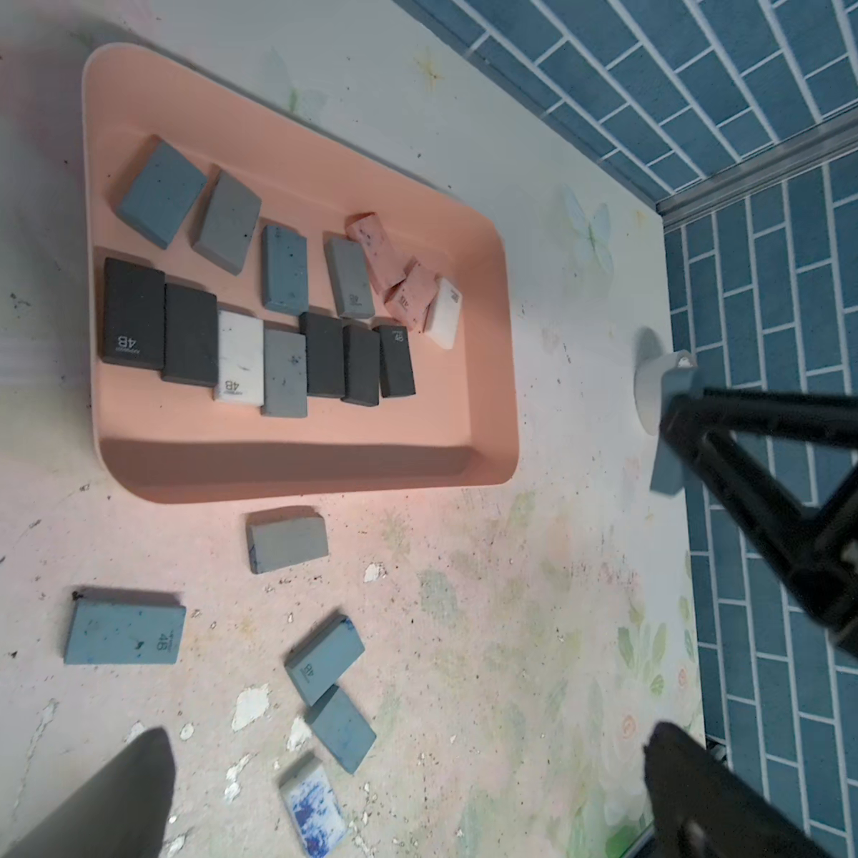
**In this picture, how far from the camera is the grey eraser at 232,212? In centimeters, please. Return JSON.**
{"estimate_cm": 26}

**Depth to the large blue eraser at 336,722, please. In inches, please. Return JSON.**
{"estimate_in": 11}

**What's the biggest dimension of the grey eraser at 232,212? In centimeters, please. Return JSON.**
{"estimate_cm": 5}

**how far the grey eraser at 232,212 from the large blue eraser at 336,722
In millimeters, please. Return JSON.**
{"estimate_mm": 274}

